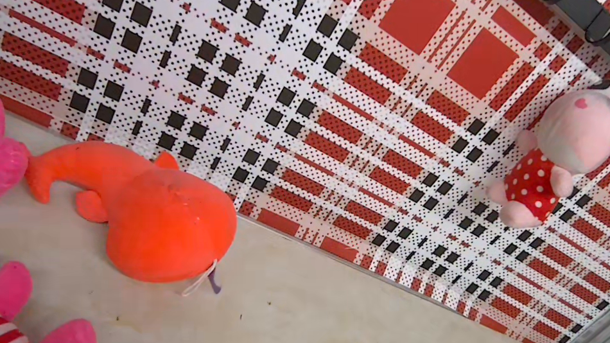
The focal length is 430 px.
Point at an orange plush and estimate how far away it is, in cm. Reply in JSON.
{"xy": [171, 217], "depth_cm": 41.2}
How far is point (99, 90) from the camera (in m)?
0.545
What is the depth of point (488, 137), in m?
0.639
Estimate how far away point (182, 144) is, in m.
0.599
